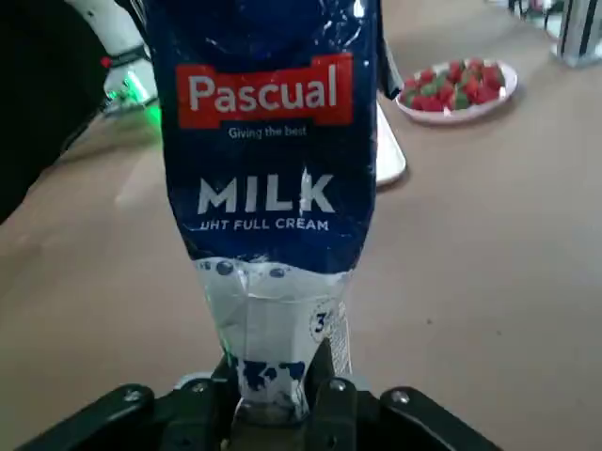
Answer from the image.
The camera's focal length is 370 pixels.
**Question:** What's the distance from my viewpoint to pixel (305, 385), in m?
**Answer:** 0.114 metres

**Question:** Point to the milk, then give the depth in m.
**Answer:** (273, 168), 0.097 metres

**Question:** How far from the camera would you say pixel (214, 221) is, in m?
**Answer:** 0.099 metres

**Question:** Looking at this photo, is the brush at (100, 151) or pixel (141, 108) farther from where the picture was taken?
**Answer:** not found

